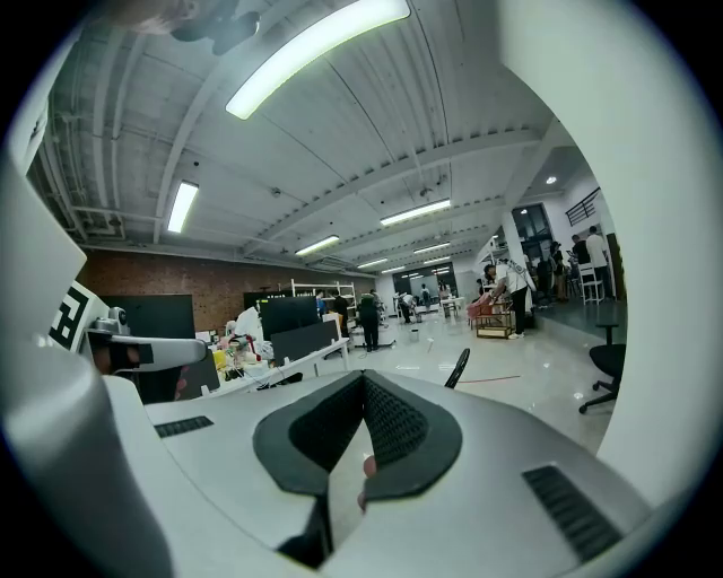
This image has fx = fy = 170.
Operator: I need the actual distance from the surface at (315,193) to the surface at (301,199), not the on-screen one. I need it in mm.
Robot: My estimate is 269 millimetres.
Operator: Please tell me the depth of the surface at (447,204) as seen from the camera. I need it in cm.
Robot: About 234.2 centimetres.
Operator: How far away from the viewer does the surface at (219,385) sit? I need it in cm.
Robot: The surface at (219,385) sits about 72.1 centimetres away.
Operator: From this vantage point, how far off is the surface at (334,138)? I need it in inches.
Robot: 57.5 inches from the camera.
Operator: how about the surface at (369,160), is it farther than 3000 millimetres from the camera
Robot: Nope.
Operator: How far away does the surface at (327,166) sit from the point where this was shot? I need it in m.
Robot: Estimated at 1.862 metres.
